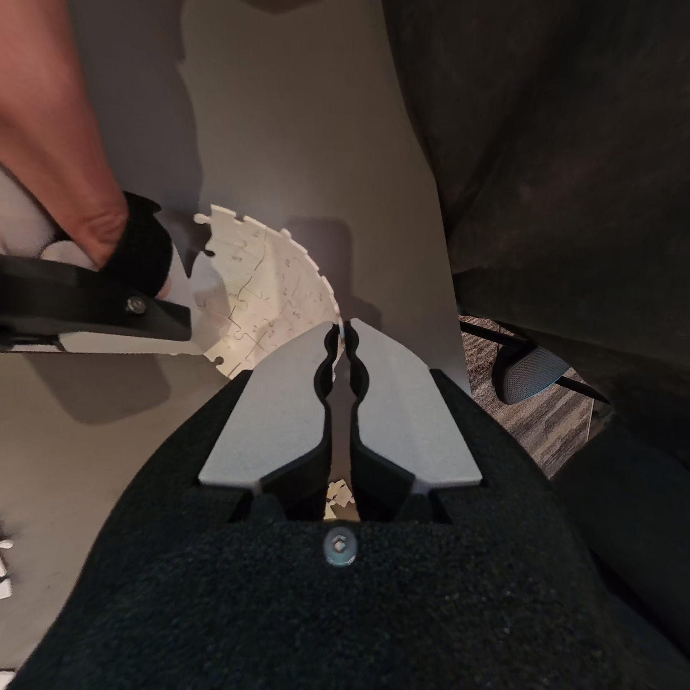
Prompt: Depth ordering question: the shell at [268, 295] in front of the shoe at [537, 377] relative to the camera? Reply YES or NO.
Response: YES

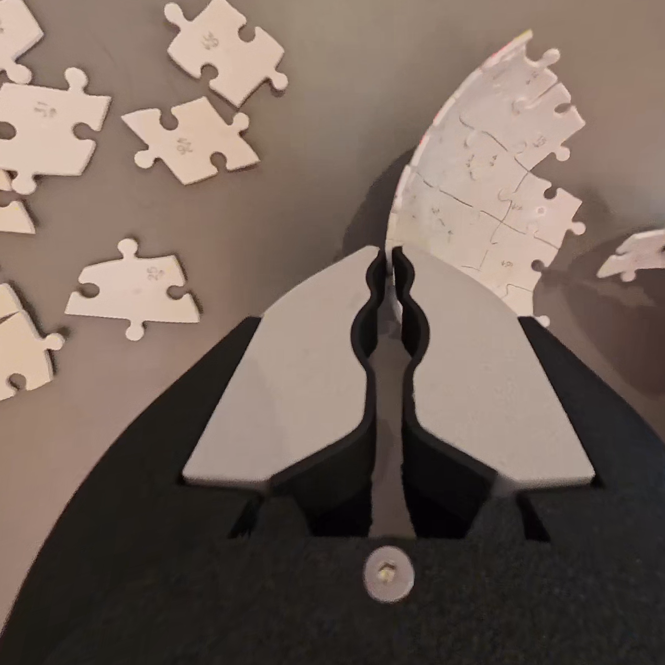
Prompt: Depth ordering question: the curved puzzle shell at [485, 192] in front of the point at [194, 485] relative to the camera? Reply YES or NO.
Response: NO

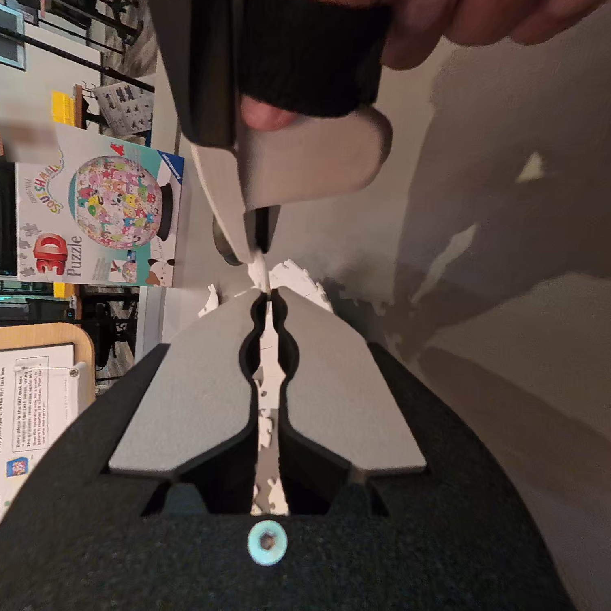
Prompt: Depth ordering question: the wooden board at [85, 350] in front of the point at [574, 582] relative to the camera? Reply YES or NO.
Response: NO

